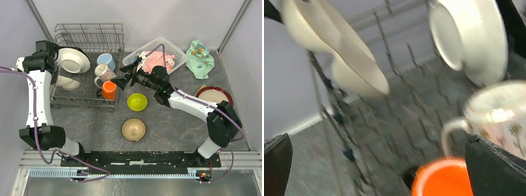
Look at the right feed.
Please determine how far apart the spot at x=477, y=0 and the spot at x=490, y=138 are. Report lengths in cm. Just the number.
20.5
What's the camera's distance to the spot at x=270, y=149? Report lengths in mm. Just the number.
118
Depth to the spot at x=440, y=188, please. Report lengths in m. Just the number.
0.308
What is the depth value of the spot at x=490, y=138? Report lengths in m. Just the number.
0.325
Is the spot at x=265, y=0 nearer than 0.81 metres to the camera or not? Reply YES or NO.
YES
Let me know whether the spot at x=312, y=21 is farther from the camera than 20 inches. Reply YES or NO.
NO
